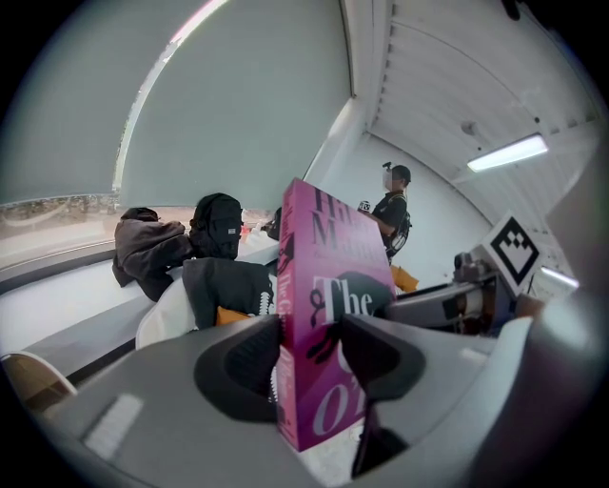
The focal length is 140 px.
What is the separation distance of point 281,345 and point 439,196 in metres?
3.587

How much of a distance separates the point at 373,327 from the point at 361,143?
3.340 metres

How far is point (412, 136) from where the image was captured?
195.4 cm

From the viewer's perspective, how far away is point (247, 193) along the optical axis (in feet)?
3.476

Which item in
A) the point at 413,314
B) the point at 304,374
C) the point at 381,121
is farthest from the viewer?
the point at 381,121

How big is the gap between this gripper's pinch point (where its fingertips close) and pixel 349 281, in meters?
0.035

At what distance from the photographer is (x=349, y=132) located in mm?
1658

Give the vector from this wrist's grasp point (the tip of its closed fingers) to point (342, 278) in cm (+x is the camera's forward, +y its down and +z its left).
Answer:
(0.3, -2.6, -1.9)

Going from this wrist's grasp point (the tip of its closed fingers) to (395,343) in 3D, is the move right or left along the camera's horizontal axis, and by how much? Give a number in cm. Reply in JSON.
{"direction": "right", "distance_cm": 3.1}

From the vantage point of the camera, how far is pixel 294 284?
0.095 metres

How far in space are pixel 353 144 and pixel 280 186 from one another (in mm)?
1788

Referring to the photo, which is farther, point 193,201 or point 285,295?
point 193,201

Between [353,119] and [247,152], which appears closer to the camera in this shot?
[247,152]

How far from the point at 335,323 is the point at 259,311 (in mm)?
752

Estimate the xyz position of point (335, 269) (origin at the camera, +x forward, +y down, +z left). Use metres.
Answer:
(0.112, 0.020, -0.022)

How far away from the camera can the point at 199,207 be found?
2.307 ft

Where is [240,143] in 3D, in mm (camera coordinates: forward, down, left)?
(715, -610, 410)

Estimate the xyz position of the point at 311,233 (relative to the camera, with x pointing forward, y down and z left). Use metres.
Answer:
(0.113, -0.009, -0.003)

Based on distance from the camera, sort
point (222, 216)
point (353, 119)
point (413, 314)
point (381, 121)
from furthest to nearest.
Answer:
point (381, 121) → point (353, 119) → point (222, 216) → point (413, 314)

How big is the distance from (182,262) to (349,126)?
229.4cm

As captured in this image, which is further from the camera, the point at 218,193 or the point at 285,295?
the point at 218,193

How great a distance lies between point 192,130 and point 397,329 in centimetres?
87.5

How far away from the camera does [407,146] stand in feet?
7.119

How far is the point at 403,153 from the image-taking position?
2285 millimetres

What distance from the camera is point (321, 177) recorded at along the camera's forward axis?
1801 mm

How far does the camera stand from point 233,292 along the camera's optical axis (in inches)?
25.86

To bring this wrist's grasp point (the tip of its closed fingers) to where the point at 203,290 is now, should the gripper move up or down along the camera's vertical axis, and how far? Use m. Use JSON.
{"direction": "down", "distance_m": 0.152}
